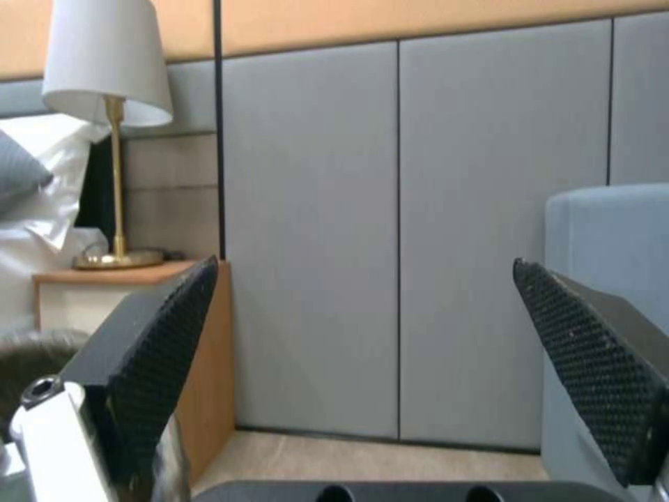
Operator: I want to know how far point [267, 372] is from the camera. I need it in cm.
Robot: 114.0 centimetres.
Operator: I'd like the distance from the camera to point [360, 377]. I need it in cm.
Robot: 107.8 centimetres.
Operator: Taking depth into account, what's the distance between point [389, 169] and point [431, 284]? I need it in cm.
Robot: 28.2 centimetres.
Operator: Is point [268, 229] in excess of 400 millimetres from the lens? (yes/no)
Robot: Yes.
